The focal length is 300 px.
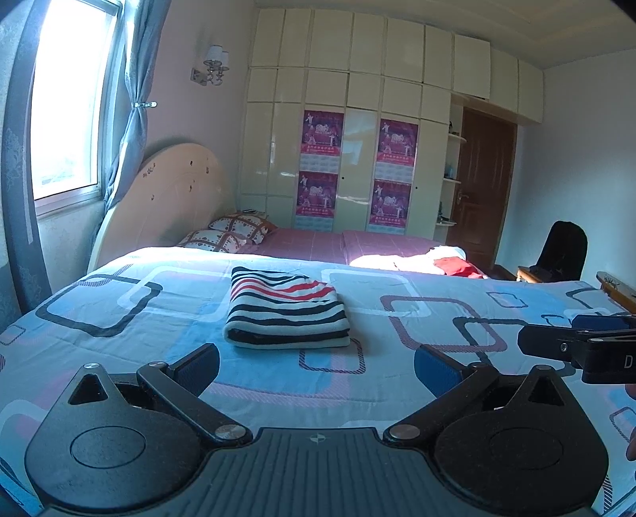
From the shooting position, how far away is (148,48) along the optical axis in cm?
83.2

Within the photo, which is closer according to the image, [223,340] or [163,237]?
[223,340]

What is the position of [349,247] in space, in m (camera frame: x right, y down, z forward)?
(0.218, -0.202, 2.050)

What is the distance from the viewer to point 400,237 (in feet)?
8.06

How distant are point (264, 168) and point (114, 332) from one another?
102.48 inches

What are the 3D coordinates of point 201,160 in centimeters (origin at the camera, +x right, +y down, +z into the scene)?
(-76.5, -76.4, 176.0)

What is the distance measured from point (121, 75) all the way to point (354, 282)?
1.27 metres

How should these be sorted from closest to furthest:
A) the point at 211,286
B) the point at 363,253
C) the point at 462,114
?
the point at 211,286 < the point at 363,253 < the point at 462,114

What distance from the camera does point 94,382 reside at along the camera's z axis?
0.236ft

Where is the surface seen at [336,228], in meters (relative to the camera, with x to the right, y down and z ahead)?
(0.189, -0.493, 3.019)

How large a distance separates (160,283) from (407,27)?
3.16 m

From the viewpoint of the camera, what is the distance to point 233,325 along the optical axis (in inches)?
18.40

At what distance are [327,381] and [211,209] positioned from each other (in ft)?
6.43

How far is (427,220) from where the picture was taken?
297.0 cm

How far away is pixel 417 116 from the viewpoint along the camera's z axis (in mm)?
2526

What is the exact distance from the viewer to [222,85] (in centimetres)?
191.2

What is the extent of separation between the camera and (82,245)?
89.7cm

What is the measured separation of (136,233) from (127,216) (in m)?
0.11

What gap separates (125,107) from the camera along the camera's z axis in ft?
3.10

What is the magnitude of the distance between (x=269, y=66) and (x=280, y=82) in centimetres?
21.7

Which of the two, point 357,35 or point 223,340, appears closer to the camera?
point 223,340

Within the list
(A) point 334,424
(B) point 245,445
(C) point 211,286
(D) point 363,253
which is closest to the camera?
(B) point 245,445
